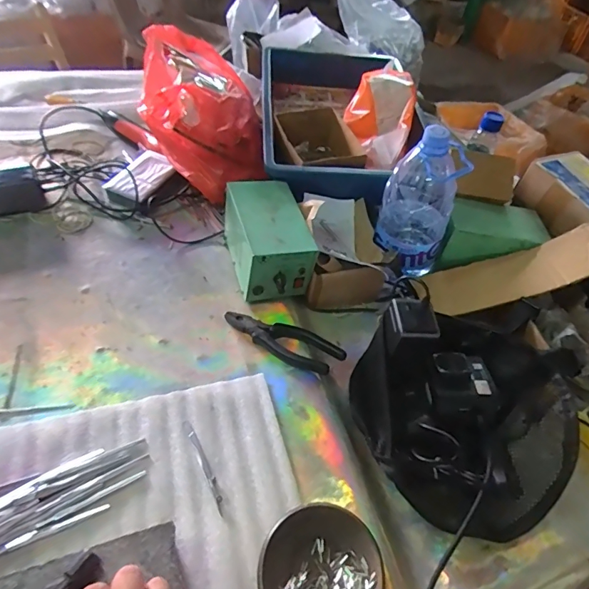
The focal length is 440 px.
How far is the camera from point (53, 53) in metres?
1.285

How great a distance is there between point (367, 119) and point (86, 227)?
1.701ft

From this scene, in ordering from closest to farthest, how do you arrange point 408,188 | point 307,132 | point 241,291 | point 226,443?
1. point 226,443
2. point 408,188
3. point 241,291
4. point 307,132

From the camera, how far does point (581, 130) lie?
1.952 meters

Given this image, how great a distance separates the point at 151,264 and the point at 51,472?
307mm

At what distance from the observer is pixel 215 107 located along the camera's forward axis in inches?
27.08

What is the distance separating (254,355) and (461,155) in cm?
36.9

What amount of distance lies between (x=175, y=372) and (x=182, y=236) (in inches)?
9.87

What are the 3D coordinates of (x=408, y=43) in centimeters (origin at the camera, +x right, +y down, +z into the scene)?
(27.8, -61.2, 103.6)

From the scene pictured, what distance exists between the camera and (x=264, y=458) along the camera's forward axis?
1.559ft

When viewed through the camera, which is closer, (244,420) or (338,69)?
(244,420)

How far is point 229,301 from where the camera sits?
62.0cm

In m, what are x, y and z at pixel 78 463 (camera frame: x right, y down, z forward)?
(-0.217, 0.170, 0.455)

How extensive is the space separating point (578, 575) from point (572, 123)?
2.113 m

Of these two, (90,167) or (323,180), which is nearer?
(323,180)

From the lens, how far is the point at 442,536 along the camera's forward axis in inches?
17.81

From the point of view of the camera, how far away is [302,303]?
0.647 meters

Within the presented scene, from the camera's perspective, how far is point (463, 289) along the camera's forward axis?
2.074ft

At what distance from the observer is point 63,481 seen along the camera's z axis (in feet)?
1.449

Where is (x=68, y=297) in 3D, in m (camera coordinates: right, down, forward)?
(-0.304, 0.004, 0.608)

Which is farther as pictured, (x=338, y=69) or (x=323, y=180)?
(x=338, y=69)

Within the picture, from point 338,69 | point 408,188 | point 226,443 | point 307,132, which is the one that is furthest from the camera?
point 338,69

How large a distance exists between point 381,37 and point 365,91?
0.359 m
